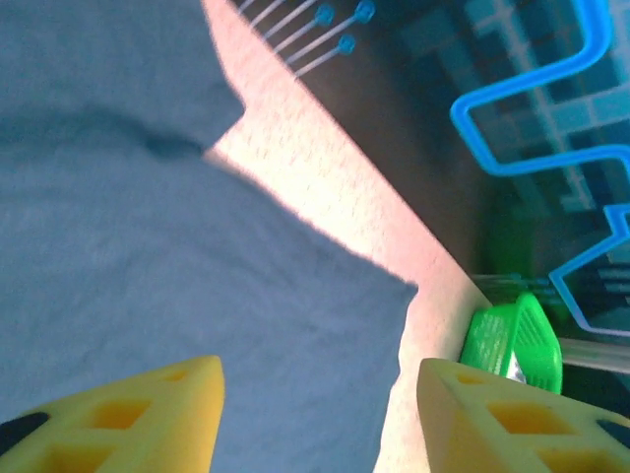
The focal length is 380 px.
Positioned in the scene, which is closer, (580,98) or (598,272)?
(580,98)

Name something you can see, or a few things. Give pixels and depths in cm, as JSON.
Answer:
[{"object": "shirt", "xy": [148, 256], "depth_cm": 33.5}]

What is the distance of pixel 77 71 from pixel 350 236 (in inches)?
13.54

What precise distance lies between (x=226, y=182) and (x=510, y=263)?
0.50 meters

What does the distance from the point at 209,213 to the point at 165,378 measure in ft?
1.02

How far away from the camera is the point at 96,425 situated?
0.217 ft

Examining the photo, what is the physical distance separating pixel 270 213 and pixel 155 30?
0.675 ft

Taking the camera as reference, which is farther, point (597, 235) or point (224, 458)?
point (597, 235)

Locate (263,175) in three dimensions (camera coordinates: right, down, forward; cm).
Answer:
(-5.7, -6.6, 42.2)

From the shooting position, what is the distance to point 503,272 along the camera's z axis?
2.211 feet

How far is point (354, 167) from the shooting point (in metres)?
0.53

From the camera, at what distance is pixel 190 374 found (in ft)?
0.26

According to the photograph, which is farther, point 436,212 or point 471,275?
point 471,275

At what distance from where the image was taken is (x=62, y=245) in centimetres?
29.2

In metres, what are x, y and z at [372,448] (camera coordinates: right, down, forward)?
(0.079, 0.290, 0.519)

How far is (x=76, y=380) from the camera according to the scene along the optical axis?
29.3cm

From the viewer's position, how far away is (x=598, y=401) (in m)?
0.74

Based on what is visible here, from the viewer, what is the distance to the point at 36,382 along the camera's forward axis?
10.88 inches
